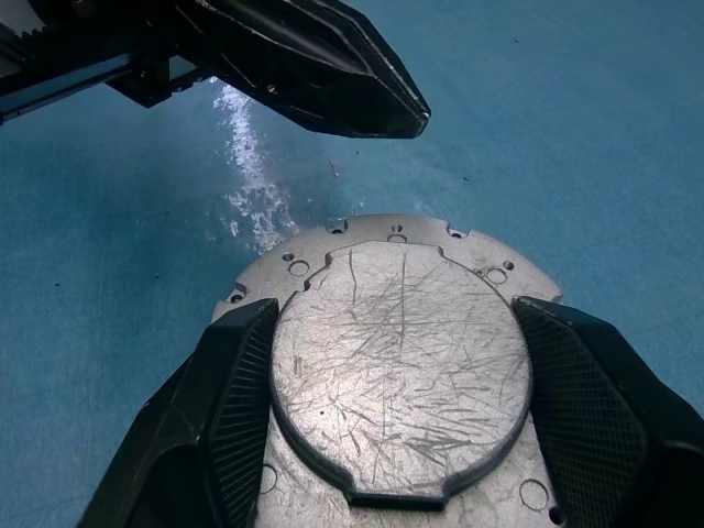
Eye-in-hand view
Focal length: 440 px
Operator: Before I do anything, I need to know how wide the round scratched silver lid at pixel 402,367 is.
Robot: 2.1 inches.
Operator: How far into the scene is the round scratched silver lid at pixel 402,367, counting from the camera?
Robot: 3.5 inches.
